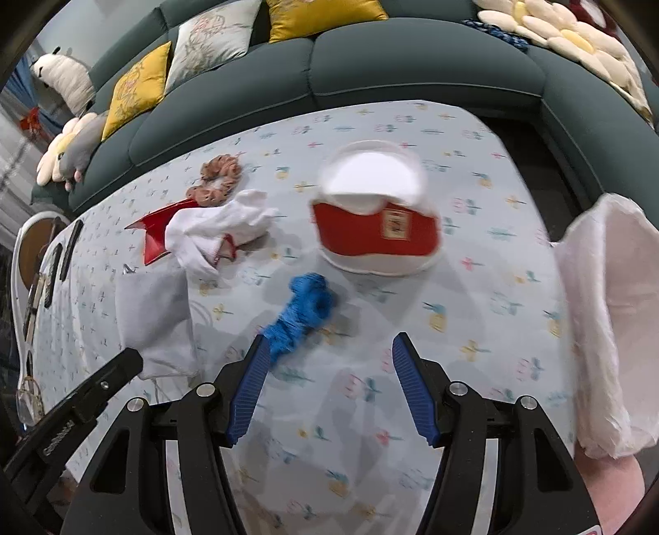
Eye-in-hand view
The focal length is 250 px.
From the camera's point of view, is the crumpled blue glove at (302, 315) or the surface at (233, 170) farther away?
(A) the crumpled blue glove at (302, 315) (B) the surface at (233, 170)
(B)

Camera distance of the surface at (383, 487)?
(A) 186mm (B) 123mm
(B)

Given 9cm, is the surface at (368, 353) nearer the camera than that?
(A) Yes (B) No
(B)

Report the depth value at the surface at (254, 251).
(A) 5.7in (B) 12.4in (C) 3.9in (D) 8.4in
(D)

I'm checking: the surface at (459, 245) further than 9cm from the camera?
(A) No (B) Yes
(B)

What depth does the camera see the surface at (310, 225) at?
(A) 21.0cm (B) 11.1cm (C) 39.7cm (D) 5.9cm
(A)

